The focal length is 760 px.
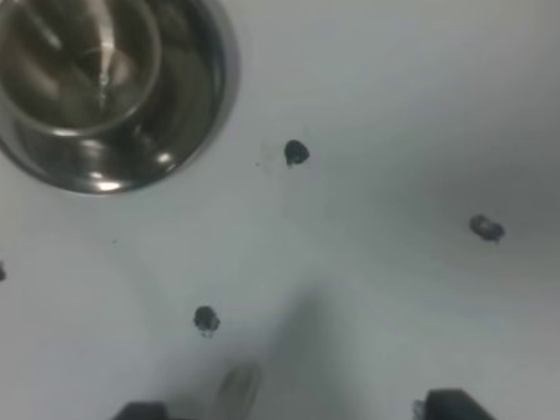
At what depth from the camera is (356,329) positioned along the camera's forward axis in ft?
0.907

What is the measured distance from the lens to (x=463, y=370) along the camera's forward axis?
10.77 inches

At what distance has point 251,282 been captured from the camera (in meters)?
0.280

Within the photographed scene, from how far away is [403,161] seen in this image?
0.942ft

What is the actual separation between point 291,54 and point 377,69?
0.033 meters

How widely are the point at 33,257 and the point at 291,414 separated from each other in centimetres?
11.2

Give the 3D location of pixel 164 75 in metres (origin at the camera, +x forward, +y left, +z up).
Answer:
(0.279, 0.042, 0.049)

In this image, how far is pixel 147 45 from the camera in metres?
0.265

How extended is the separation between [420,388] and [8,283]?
0.513 feet

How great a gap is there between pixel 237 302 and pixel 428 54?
11.9 cm

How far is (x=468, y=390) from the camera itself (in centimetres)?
27.2

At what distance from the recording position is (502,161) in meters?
0.287

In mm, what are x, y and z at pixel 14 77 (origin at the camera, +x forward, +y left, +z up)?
(256, 89, 44)

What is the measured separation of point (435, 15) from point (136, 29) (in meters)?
0.114

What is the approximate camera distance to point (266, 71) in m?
0.294

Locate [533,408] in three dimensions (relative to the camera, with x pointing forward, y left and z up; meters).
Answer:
(0.271, -0.090, -0.071)

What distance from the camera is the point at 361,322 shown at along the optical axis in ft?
0.909

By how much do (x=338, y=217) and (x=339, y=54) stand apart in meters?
0.064
